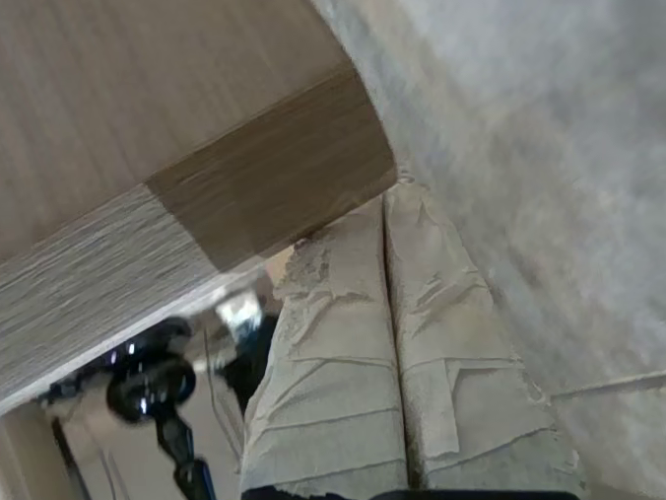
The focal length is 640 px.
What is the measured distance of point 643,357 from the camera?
0.806 feet

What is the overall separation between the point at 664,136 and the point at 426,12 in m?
0.128

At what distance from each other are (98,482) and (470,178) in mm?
1835

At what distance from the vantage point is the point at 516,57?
0.678 feet

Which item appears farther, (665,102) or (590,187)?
(590,187)

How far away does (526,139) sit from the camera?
235 mm

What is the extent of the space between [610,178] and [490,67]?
0.064 meters

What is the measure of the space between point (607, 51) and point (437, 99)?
14.7 centimetres

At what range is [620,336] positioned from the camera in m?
0.256

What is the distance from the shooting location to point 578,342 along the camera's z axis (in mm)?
308

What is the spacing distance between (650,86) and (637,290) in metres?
0.089

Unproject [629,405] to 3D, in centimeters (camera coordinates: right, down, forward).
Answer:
(13.3, 7.0, 28.9)

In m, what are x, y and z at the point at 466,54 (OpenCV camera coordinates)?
(0.051, -0.076, 0.244)

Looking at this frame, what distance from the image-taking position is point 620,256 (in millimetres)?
216

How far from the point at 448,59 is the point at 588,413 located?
210 millimetres

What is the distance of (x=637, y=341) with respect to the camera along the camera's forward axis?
243mm

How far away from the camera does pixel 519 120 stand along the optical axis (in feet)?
0.760

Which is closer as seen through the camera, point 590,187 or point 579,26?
point 579,26

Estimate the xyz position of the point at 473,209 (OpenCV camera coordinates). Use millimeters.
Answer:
(78, -23, 356)

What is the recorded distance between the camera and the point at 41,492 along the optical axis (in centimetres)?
150.4
